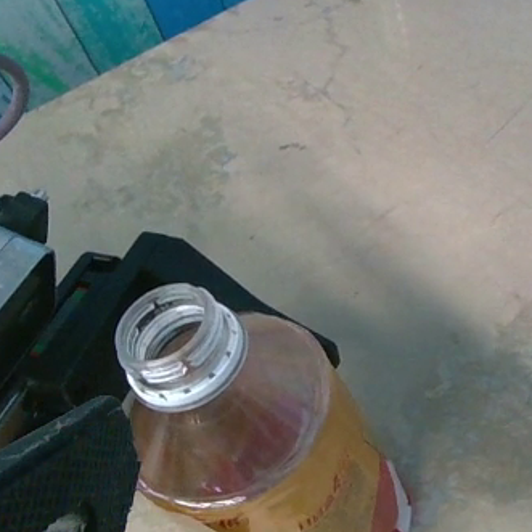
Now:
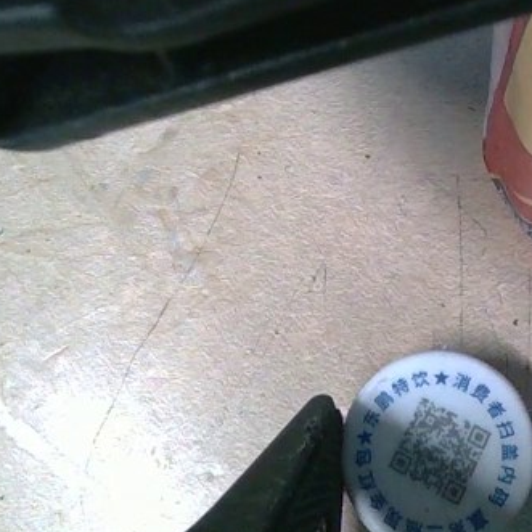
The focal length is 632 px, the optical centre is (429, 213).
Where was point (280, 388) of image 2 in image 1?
out of view
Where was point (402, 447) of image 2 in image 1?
out of view
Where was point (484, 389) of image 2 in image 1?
out of view
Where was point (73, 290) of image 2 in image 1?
out of view
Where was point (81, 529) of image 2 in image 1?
out of view
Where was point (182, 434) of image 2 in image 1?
out of view
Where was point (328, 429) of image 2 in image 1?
on the gripper
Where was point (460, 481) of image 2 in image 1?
out of view
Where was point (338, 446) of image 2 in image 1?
on the gripper
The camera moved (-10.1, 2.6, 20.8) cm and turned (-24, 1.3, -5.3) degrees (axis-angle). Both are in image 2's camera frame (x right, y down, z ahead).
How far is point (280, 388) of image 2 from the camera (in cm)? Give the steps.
Same point in image 1: out of view, so can't triangulate
Depth by eye ≈ 10.8 cm
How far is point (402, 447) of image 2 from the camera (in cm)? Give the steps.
Same point in image 1: out of view, so can't triangulate
Depth by eye ≈ 9.0 cm
